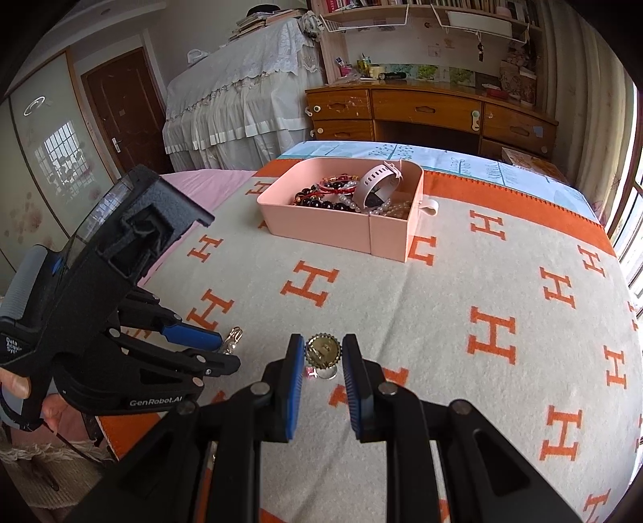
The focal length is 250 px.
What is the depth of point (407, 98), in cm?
78.5
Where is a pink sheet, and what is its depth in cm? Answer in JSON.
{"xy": [208, 188], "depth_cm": 76.4}
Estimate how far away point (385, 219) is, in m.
0.20
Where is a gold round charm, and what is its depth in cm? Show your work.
Pixel: (322, 347)
Edge pixels: (323, 333), (323, 369)
Apparent size = 369 - 333 = 36 px
Actual size ≈ 1.9 cm
Distance from the camera = focal length × actual size / apparent size = 250 × 1.9 / 36 = 13.2 cm
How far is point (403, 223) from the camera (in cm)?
19.3
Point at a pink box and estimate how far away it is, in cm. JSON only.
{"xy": [382, 237], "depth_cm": 21.6}
